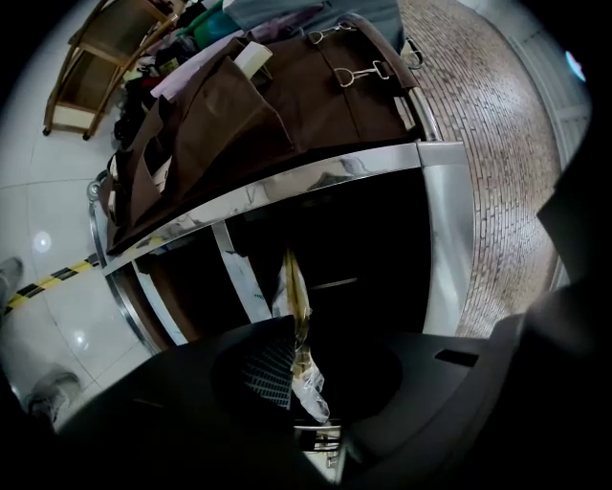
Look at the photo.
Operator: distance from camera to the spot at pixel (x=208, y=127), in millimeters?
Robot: 112 mm
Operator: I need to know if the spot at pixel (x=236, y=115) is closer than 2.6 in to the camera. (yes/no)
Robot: no
